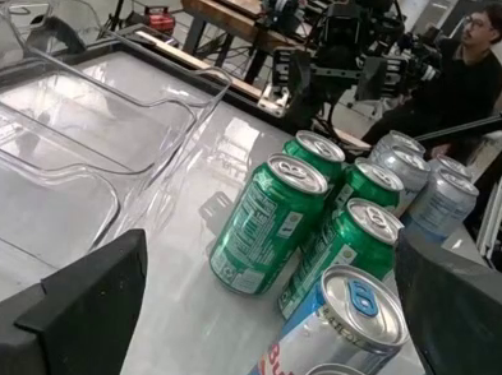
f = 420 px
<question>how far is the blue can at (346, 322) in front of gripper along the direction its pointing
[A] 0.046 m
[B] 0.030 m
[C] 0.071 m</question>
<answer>[C]</answer>
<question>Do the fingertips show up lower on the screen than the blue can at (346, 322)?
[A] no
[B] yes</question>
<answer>[A]</answer>
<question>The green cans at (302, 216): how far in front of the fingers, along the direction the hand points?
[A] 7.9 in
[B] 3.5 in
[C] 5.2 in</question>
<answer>[A]</answer>
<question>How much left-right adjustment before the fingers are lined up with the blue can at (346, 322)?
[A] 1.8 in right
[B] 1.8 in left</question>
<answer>[A]</answer>
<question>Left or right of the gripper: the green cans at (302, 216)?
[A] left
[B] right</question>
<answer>[B]</answer>
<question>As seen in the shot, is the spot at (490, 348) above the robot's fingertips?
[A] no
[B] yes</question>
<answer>[A]</answer>
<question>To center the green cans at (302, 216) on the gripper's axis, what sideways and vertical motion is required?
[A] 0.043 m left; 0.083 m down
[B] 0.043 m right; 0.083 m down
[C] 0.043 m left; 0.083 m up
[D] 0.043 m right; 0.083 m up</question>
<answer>[B]</answer>
